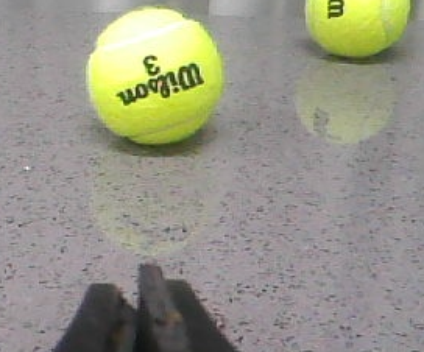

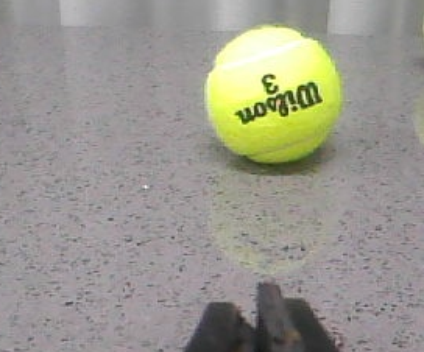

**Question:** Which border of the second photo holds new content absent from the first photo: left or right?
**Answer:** left

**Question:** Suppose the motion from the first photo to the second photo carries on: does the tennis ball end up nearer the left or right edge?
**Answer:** right

